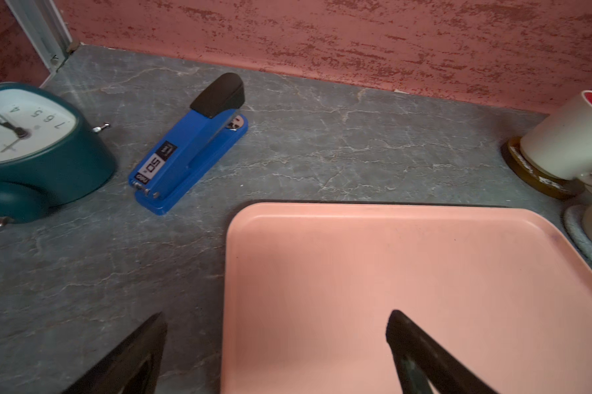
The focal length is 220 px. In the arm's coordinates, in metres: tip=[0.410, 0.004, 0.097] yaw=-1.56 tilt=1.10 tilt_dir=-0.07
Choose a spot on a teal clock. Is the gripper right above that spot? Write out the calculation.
Teal clock: pixel (23, 144)
Where the gripper would land: (256, 345)
Error right in the image: about -0.178 m
Error up in the image: about 0.111 m
Image right, in the arm's axes = (cos(yaw), sin(yaw)) = (cos(-1.56), sin(-1.56)) = (0.011, -1.000)
Image up, in the arm's axes = (-sin(yaw), cos(yaw)) = (1.000, 0.011)
Move = error right * image right + error up * image up = -0.178 * (0.011, -1.000) + 0.111 * (1.000, 0.011) = (0.109, 0.179) m
New position = tip + move = (0.410, 0.004) + (0.109, 0.179) = (0.519, 0.183) m
Length of the move = sqrt(0.109^2 + 0.179^2) = 0.210 m
Lined up (within 0.02 m)? 0.210 >= 0.02, so no
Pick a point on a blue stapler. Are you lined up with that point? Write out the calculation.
Blue stapler: pixel (188, 154)
Where the gripper would land: (256, 345)
Error right in the image: about -0.071 m
Error up in the image: about 0.136 m
Image right, in the arm's axes = (cos(yaw), sin(yaw)) = (cos(-1.56), sin(-1.56)) = (0.011, -1.000)
Image up, in the arm's axes = (-sin(yaw), cos(yaw)) = (1.000, 0.011)
Move = error right * image right + error up * image up = -0.071 * (0.011, -1.000) + 0.136 * (1.000, 0.011) = (0.135, 0.072) m
New position = tip + move = (0.410, 0.004) + (0.135, 0.072) = (0.545, 0.076) m
Length of the move = sqrt(0.135^2 + 0.072^2) = 0.153 m
Lined up (within 0.02 m)? 0.153 >= 0.02, so no
